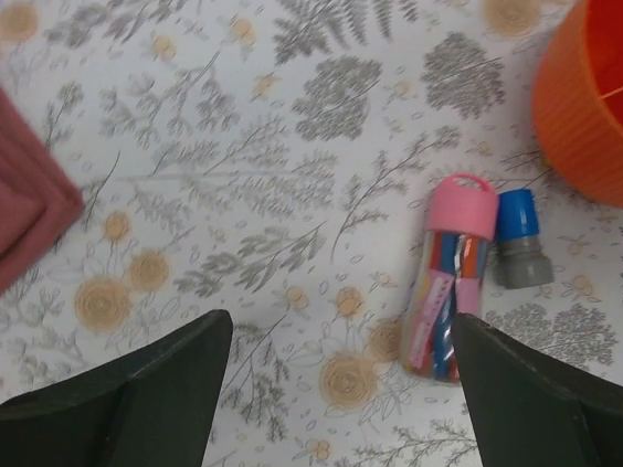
the dark red cloth at (28, 210) left or right of hand: left
the dark red cloth at (28, 210) forward separation from the fingertips along the approach axis: 5.0 inches
lateral gap from the jaws to the pink tube at (447, 282): right 2.5 inches
forward reach from fingertips to the pink tube at (447, 282): 3.2 inches
